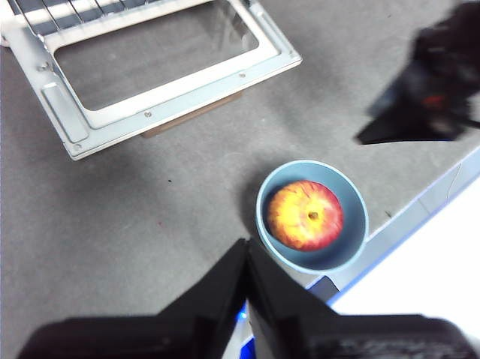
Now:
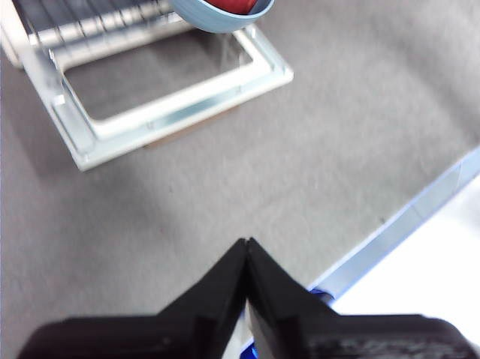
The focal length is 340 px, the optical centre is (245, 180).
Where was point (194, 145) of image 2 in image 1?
[195, 133]
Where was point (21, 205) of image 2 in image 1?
[11, 196]
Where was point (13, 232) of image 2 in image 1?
[3, 225]
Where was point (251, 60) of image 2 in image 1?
[256, 42]
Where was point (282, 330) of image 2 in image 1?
on the gripper
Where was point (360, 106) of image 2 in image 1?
[369, 93]
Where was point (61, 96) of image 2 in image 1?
[52, 80]
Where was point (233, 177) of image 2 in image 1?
[236, 168]
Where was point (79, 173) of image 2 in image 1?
[72, 162]
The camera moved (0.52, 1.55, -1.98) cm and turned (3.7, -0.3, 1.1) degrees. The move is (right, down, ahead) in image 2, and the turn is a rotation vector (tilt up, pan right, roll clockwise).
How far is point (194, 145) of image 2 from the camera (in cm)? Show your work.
In image 1: (195, 133)
Lens distortion: small
Without the rotation = (195, 133) rotated by (-3.7, 0.3, -1.1) degrees = (196, 156)
Shift in y = 156 - 145 = 11 px
Pixels from centre = 156 - 180 = -24 px
Depth = (focal length × move down - pixels from centre × move ahead) / shift = (340 × 1.55 - (-24) × (-1.98)) / 11 = (527 - 47.52) / 11 = 479.48 / 11 = 43.6 cm
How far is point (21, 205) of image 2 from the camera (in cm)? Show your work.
In image 1: (11, 196)
Lens distortion: small
Without the rotation = (11, 196) rotated by (-3.7, 0.3, -1.1) degrees = (13, 222)
Shift in y = 222 - 205 = 17 px
Pixels from centre = 222 - 180 = 42 px
Depth = (focal length × move down - pixels from centre × move ahead) / shift = (340 × 1.55 - 42 × (-1.98)) / 17 = (527 - (-83.16)) / 17 = 610.16 / 17 = 35.9 cm
